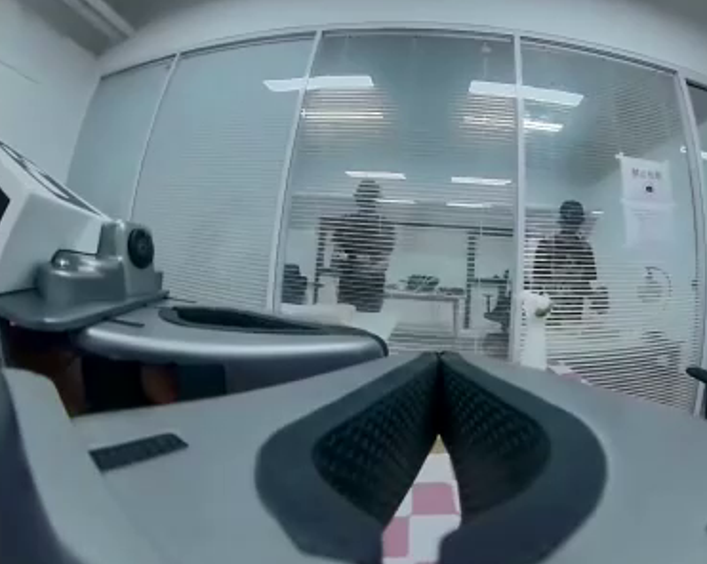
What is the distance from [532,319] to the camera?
85.7 cm

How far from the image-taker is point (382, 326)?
49.64 inches

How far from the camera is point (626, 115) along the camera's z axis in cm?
82.4

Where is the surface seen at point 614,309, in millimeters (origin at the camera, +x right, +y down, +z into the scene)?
(1126, 191, 952)

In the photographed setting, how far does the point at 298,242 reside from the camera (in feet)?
4.406

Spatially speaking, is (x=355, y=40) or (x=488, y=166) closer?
(x=488, y=166)

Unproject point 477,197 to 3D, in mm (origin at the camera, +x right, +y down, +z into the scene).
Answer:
(516, -353, 1098)

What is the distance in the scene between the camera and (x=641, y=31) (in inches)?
26.82

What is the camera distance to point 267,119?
4.475ft

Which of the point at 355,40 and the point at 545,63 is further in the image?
the point at 355,40

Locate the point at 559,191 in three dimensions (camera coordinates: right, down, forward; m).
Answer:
(0.881, -0.370, 0.982)

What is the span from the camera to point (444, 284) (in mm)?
1171

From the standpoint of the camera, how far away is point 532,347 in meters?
0.874

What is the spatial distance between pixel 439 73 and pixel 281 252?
3.744ft

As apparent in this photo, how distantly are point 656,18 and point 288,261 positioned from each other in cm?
266.7

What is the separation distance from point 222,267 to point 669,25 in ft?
10.041

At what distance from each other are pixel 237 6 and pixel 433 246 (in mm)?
2058

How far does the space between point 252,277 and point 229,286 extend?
142 mm

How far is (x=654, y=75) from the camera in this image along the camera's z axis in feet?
2.354

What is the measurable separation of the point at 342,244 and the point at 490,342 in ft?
2.517
